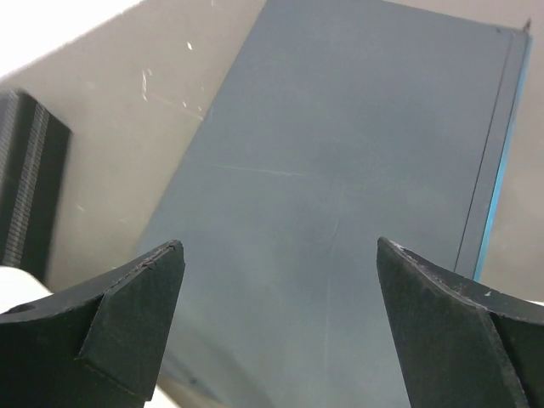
| depth of pixel column 501, row 173 (m) | 0.30 |
| depth of pixel column 151, row 38 (m) | 0.44 |
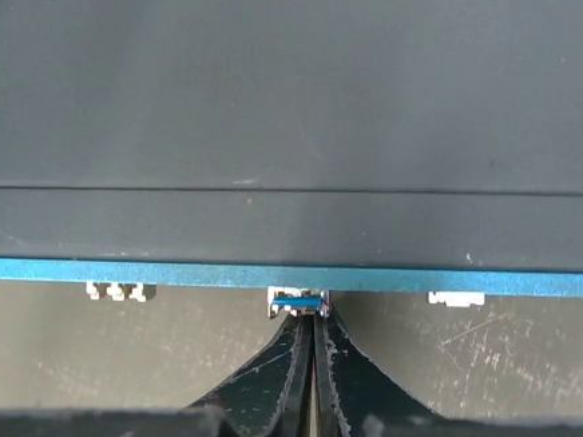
| depth of pixel column 79, row 386 (m) | 0.16 |
| depth of pixel column 495, row 290 (m) | 0.10 |
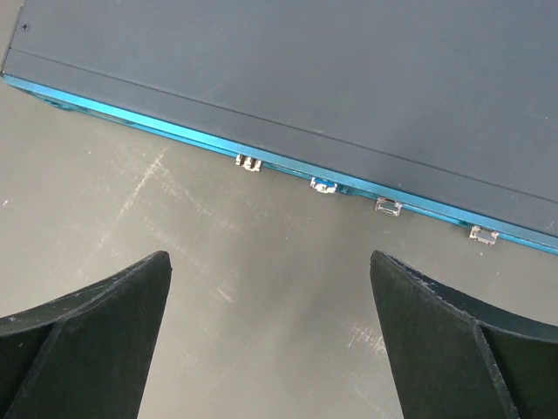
| depth of pixel column 417, row 140 (m) | 0.17 |
| depth of pixel column 370, row 106 (m) | 0.17 |
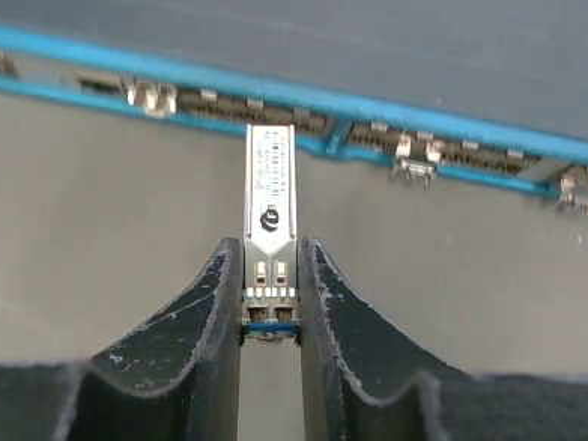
| depth of pixel column 487, row 21 (m) | 0.17 |
| depth of pixel column 360, row 134 (m) | 0.18 |
